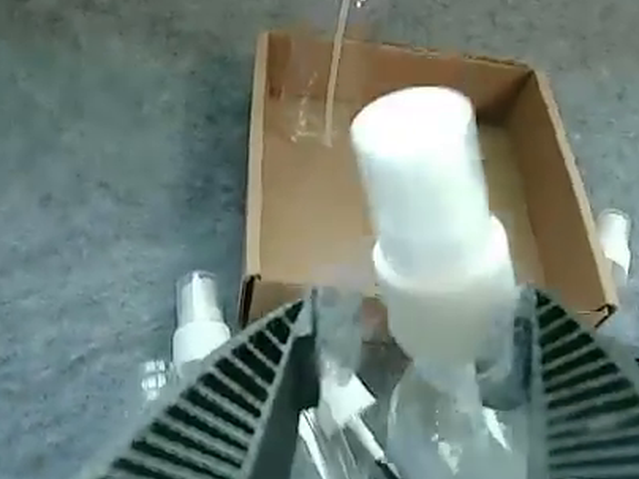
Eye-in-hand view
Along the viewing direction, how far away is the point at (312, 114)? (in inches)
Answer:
Estimated at 15.9 in.
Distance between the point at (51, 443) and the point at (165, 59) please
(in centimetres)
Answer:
I'd say 23.4 cm.
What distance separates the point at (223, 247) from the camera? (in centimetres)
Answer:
Roughly 35.3 cm.
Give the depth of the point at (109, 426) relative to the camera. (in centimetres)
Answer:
29.1 cm, roughly.
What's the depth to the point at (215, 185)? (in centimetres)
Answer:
The camera is 37.5 cm from the point at (215, 185).
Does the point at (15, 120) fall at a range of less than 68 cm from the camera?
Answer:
Yes
